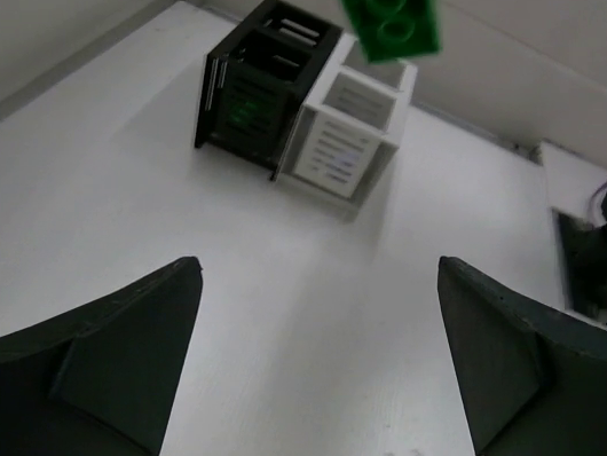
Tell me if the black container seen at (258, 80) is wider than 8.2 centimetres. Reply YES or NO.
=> YES
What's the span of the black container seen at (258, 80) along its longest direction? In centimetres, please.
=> ~20.9 centimetres
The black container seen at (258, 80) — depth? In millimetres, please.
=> ~469 millimetres
